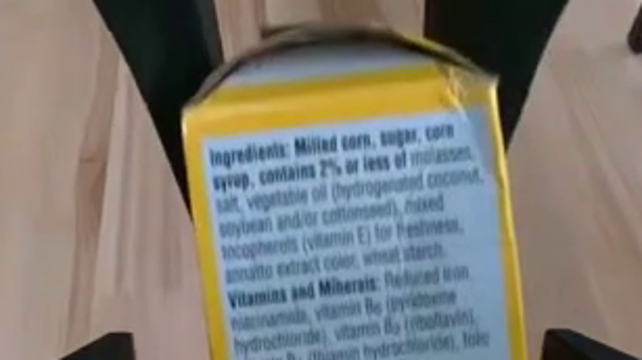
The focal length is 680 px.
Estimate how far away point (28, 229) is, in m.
0.33
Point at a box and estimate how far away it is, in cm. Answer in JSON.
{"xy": [350, 206], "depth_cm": 8.5}
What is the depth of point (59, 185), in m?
0.34
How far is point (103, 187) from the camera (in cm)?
34.0
